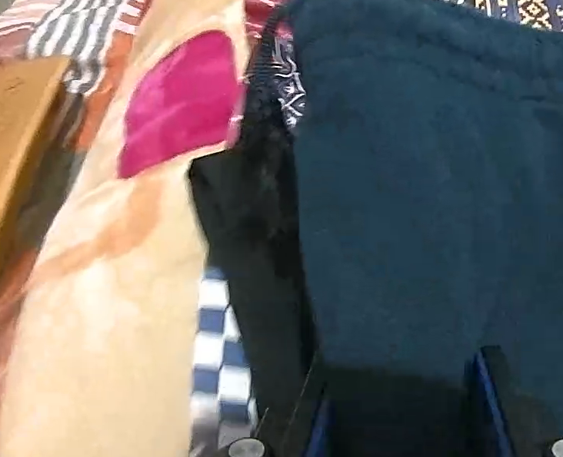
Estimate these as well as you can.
Query: From the camera, how far is point (205, 128), in cm?
Result: around 26.3 centimeters
Query: In three-dimensional space, how far apart are point (13, 309) and point (184, 254), in cm?
Result: around 17.2 centimeters
Query: Find the distance between point (94, 254) and point (36, 276). (Unit: cm)
Result: around 5.1 centimeters
Query: At what distance from the camera does point (134, 159) appear, in cm?
Result: around 27.8 centimeters
Query: Which is the closer of the two, point (184, 254) or point (354, 34)?
Result: point (354, 34)
